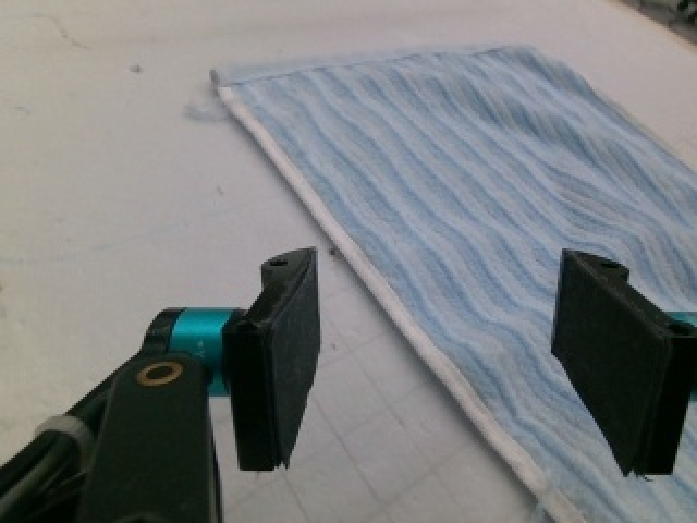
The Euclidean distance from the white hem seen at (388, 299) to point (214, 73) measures 17.3cm.
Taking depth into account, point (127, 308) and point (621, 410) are 15.3cm apart.
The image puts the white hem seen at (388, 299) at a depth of 18.7cm.
